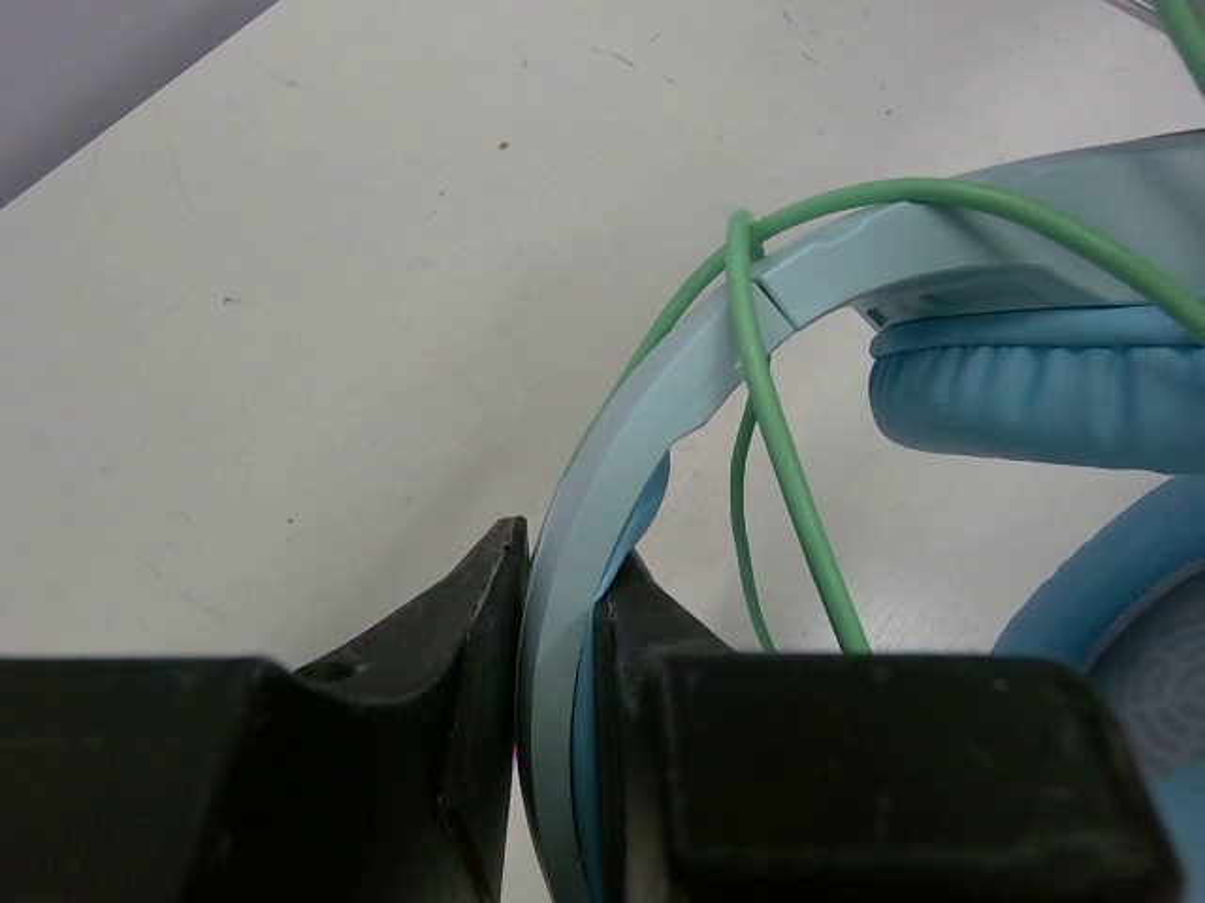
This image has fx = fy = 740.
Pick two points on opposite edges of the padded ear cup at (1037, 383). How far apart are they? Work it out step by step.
Physical span ≈ 2.3 cm
Edges: (1037, 311), (1037, 459)
Span in pixels = 459 - 311 = 148 px
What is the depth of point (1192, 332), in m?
0.095
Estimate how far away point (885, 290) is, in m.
0.116
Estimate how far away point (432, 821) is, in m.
0.063
